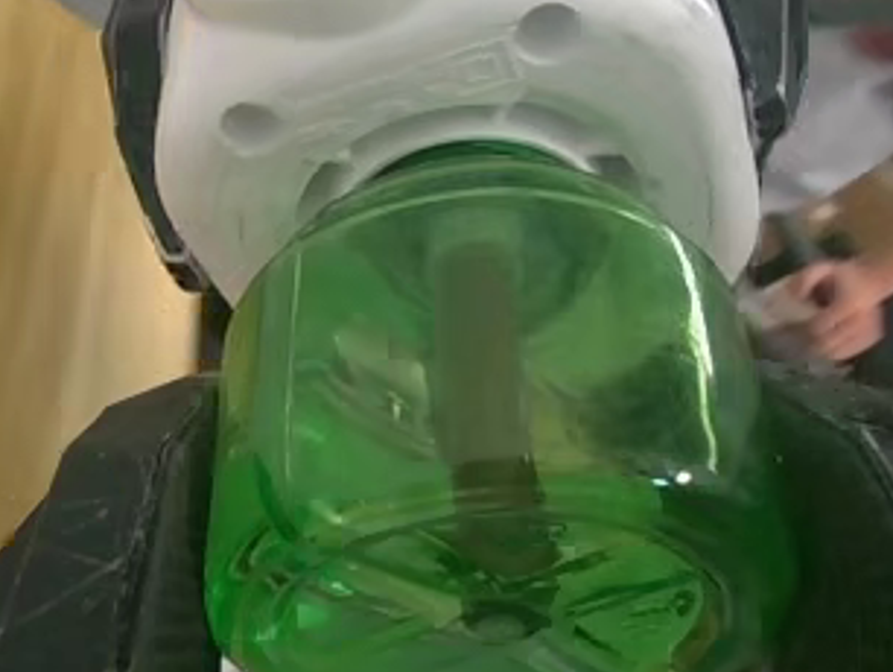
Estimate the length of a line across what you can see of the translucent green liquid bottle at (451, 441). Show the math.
Actual size ~ 3.9 cm
Opposite edges: (220, 441), (760, 441)
Apparent size = 760 - 220 = 540 px
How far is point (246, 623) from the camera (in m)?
0.083
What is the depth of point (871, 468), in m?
0.073
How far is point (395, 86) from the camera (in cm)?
9.3
